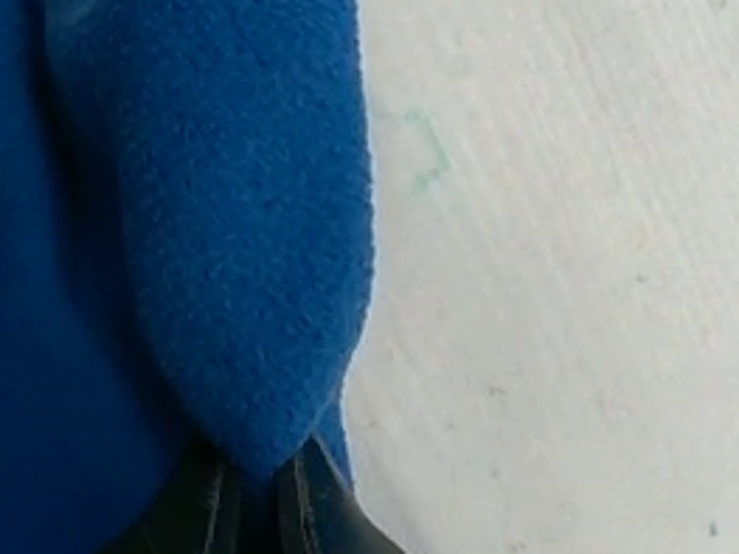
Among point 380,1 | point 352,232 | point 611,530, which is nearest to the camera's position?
point 352,232

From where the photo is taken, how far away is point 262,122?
12.4 centimetres

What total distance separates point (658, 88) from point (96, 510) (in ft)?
0.402

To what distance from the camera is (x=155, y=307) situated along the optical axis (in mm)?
124

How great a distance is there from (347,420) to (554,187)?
0.054 m

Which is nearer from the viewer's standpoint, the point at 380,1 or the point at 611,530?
the point at 380,1

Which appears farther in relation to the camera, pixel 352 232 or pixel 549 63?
pixel 549 63

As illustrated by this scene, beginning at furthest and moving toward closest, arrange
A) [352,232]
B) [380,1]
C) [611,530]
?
[611,530] → [380,1] → [352,232]

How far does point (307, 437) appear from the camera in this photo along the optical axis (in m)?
0.132

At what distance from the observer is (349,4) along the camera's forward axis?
0.130 metres

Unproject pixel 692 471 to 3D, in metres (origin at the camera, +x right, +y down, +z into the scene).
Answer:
(0.061, 0.037, 0.216)

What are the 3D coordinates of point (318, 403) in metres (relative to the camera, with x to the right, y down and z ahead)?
(-0.006, 0.015, 0.129)

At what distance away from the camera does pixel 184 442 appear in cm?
14.2

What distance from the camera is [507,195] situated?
7.61 inches

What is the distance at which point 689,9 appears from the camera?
0.663 feet

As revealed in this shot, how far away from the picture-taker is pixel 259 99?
12.4cm

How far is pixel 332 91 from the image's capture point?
12.8 cm

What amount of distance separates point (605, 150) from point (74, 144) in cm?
10.0

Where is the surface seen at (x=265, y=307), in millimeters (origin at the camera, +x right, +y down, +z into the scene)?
(-12, 4, 125)

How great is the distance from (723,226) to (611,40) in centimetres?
4.2

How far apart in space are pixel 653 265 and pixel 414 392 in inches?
2.01

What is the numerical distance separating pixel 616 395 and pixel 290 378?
98mm
